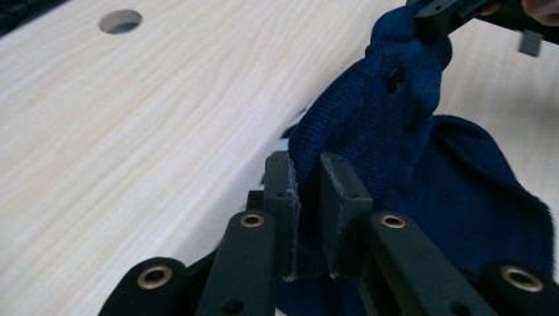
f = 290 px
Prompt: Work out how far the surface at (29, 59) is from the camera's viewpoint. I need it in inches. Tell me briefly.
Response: From the viewpoint of this photo, the surface at (29, 59) is 12.0 in away.

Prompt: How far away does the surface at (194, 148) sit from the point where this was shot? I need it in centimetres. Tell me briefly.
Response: Along the camera's viewing axis, the surface at (194, 148) is 25.0 cm out.

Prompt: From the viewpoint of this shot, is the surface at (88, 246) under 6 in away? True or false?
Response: False.

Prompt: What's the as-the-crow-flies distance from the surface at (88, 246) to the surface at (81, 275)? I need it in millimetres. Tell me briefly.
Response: The estimated distance from the surface at (81, 275) to the surface at (88, 246) is 20 mm.

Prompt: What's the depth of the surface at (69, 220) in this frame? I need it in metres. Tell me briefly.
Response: The surface at (69, 220) appears at a camera distance of 0.214 m.

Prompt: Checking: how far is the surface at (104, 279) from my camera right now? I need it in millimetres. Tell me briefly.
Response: The surface at (104, 279) is at a depth of 194 mm.

